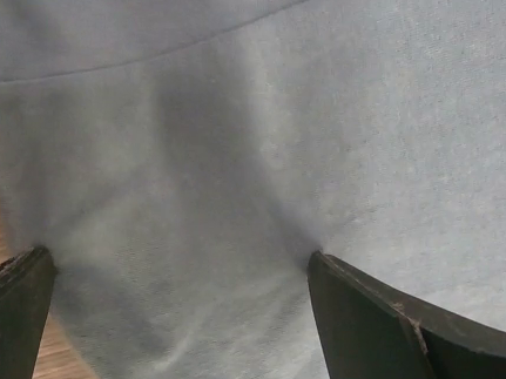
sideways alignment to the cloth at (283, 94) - right by 0.03 metres
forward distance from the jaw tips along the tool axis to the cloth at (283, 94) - 0.03 metres
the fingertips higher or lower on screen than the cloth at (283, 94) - lower
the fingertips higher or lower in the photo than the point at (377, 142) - lower
